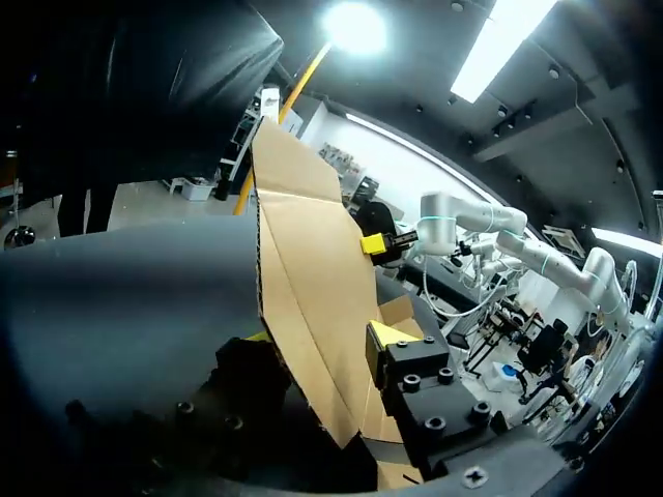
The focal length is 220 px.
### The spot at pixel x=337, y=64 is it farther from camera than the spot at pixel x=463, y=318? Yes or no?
Yes

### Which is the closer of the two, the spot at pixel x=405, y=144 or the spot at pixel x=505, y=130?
The spot at pixel x=505, y=130

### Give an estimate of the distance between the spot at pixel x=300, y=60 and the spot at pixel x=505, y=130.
About 12.7 ft

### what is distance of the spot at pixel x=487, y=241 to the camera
About 4.2 ft

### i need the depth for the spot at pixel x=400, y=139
About 14.2 ft

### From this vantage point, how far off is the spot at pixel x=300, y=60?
About 10.2 ft

